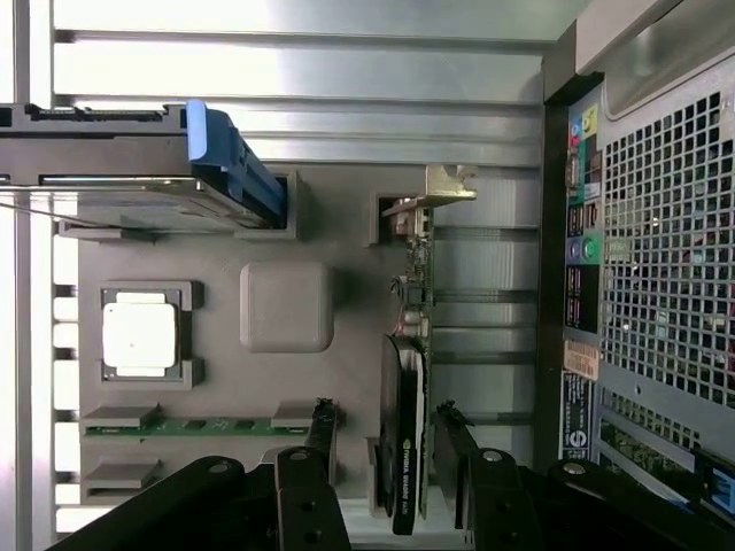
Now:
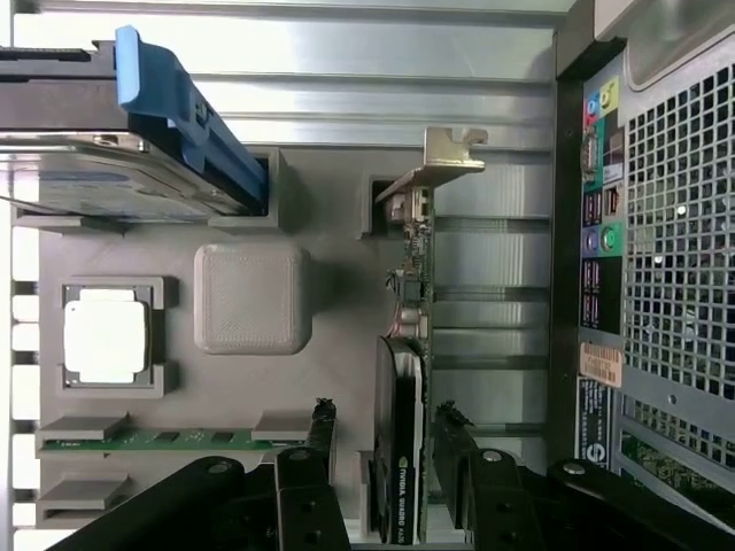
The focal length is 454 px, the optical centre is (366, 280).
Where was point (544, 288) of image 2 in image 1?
[533, 291]
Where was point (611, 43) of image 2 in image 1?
[591, 76]
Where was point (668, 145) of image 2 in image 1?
[637, 170]
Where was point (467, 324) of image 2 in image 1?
[464, 323]
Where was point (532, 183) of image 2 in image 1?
[522, 196]
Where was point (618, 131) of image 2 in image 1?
[597, 153]
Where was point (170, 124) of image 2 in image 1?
[223, 169]
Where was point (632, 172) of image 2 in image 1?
[608, 191]
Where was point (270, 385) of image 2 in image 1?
[286, 378]
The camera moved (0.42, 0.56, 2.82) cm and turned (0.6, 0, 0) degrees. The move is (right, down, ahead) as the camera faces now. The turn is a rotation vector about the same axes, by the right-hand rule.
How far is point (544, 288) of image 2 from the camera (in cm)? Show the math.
Same point in image 1: (533, 291)
Lens distortion: small
Corrected for the turn = (533, 291) rotated by (-0.6, 0, 0) degrees = (533, 296)
Disparity in x = 533 - 544 = -11 px
Pixels from centre = 533 - 366 = 167 px
Depth = (focal length * move right - pixels from centre * move ahead) / disparity = (454 * 0.42 - 167 * 2.82) / (-11) = (190.68 - 470.94) / (-11) = -280.26 / (-11) = 25.5 cm
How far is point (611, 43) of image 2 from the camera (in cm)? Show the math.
Same point in image 1: (591, 76)
Lens distortion: small
Corrected for the turn = (591, 76) rotated by (-0.6, 0, 0) degrees = (590, 82)
Disparity in y = 82 - 43 = 39 px
Pixels from centre = 82 - 280 = -198 px
Depth = (focal length * move down - pixels from centre * move ahead) / disparity = (454 * 0.56 - (-198) * 2.82) / 39 = (254.24 - (-558.36)) / 39 = 812.6 / 39 = 20.8 cm
